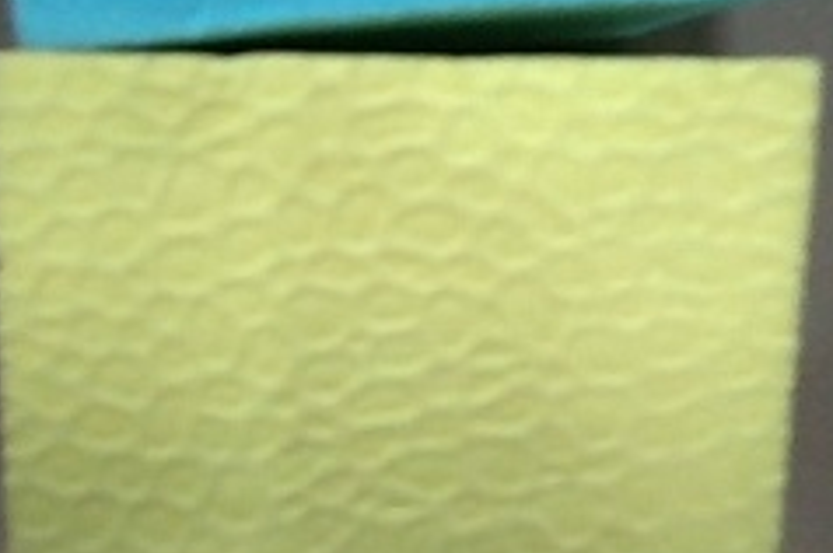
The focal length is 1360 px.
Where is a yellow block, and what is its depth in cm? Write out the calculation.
Location: (400, 351)
Opposite edges: (5, 433), (785, 433)
Size in pixels = 785 - 5 = 780 px
Real size ≈ 5.9 cm
Depth = focal length × real size / size in pixels = 1360 × 5.9 / 780 = 10.3 cm
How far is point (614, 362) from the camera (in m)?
0.102
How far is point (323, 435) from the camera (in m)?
0.102
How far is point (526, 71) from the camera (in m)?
0.097
